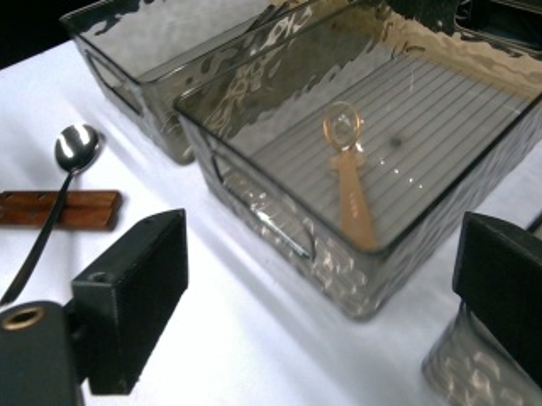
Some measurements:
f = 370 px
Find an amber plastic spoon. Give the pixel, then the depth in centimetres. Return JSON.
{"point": [349, 181], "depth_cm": 25.4}
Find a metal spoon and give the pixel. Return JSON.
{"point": [53, 210]}
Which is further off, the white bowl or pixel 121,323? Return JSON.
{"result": null}
